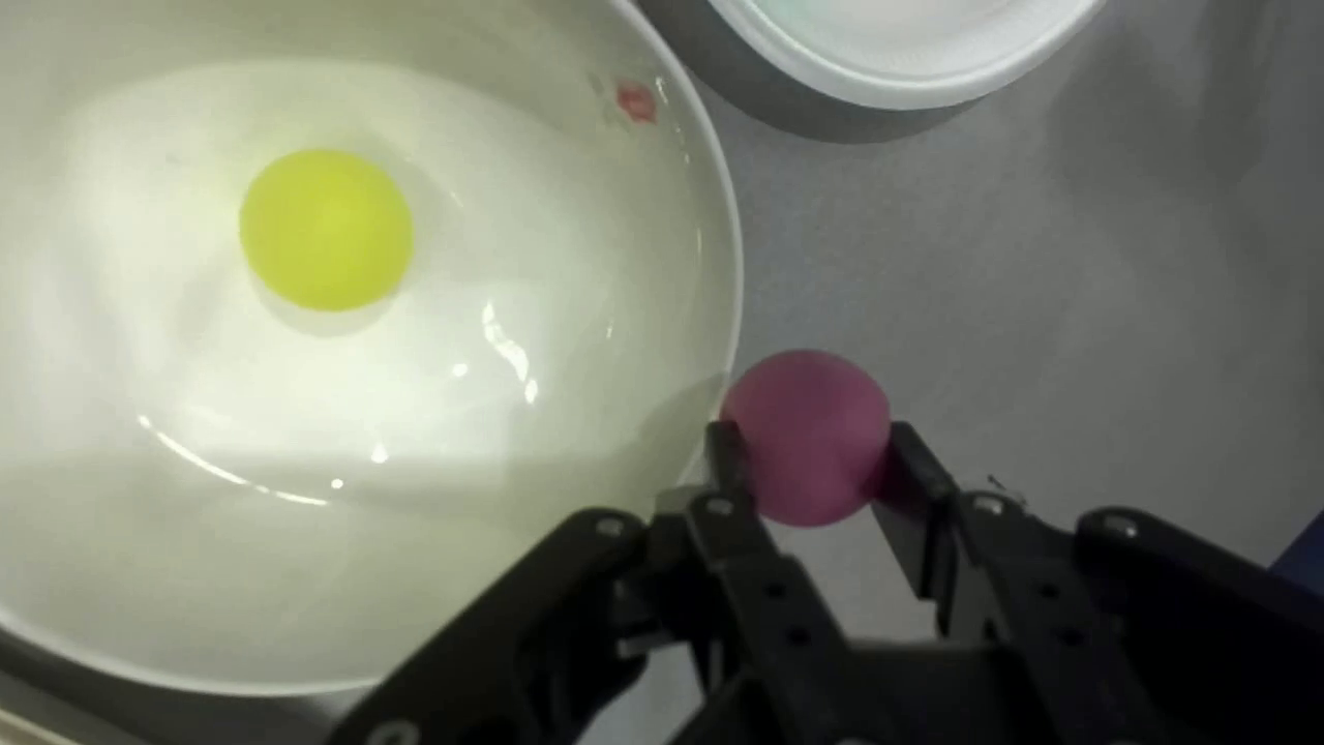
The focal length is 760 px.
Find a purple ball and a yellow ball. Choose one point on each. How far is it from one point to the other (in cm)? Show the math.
Purple ball: at (807, 392), depth ≈ 16.3 cm
Yellow ball: at (325, 230), depth ≈ 17.5 cm
Gap in the image plane ≈ 11.5 cm
Depth gap = 17.5 - 16.3 = 1.2 cm
Distance = √(gap in the image plane² + depth gap²) = √(11.5² + 1.2²) = 11.6 cm
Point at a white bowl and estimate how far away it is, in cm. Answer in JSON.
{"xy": [580, 259], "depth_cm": 22.4}
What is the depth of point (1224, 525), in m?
0.48
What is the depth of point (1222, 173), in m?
0.37
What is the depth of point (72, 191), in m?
0.17
